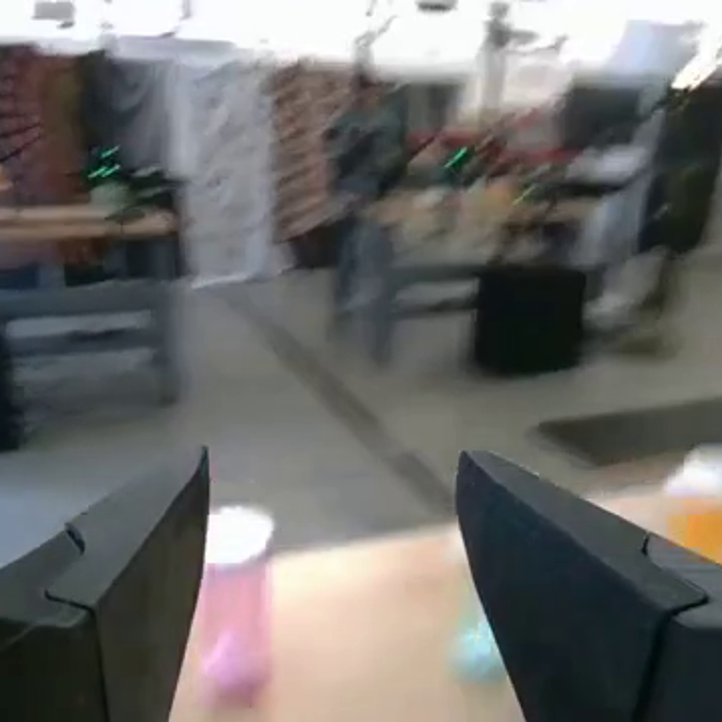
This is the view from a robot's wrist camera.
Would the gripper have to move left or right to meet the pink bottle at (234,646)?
Left.
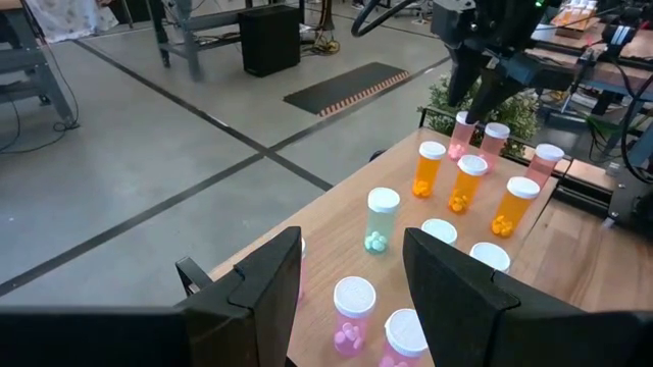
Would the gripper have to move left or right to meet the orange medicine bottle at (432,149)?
Right.
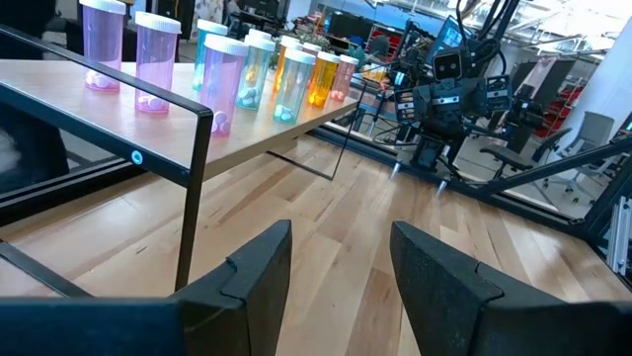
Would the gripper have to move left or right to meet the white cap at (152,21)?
Left.
